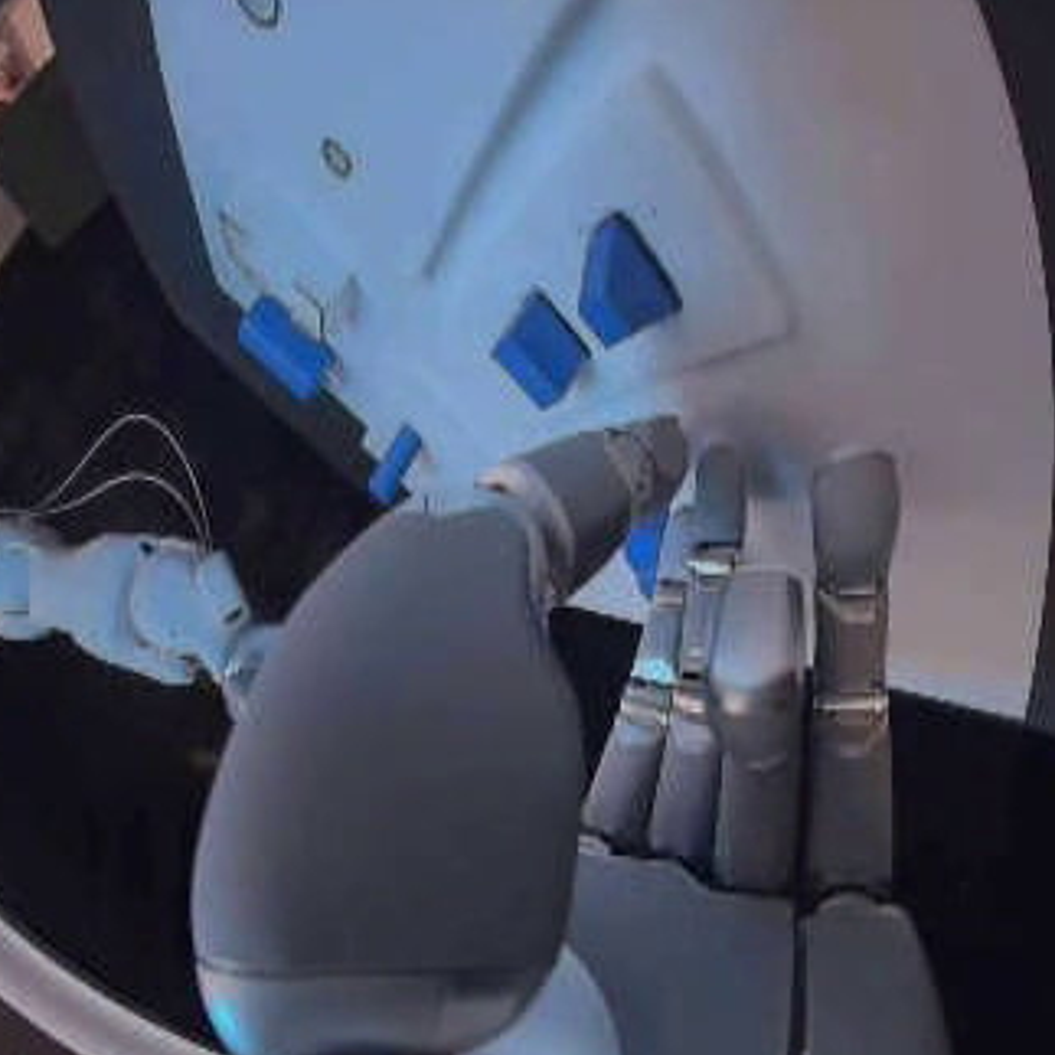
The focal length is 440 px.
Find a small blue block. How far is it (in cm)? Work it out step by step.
Location: (625, 285)
Opposite edges: (589, 242), (645, 326)
Apparent span = √((645 - 589)² + (326 - 242)²) = 101 px
Actual span ≈ 1.9 cm
Distance = focal length · actual span / apparent span = 440 · 1.9 / 101 = 8.3 cm
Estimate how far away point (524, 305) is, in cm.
11.1
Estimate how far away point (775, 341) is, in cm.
8.9
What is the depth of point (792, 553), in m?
0.15
